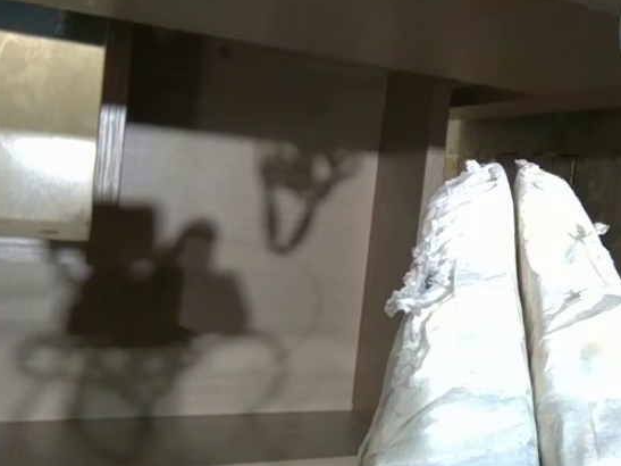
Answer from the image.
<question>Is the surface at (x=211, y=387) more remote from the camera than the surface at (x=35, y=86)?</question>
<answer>No.</answer>
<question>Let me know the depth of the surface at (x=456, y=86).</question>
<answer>The surface at (x=456, y=86) is at a depth of 65 cm.</answer>
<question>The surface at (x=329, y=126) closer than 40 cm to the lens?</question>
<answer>No.</answer>
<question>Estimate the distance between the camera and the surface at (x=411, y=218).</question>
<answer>The camera sees the surface at (x=411, y=218) at a depth of 67 cm.</answer>
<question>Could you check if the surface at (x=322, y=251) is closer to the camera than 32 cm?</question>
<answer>No.</answer>
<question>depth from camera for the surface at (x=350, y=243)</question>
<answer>From where the picture was taken, the surface at (x=350, y=243) is about 75 cm away.</answer>
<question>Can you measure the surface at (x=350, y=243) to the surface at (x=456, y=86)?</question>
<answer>The 3D distance between the surface at (x=350, y=243) and the surface at (x=456, y=86) comes to 20 cm.</answer>
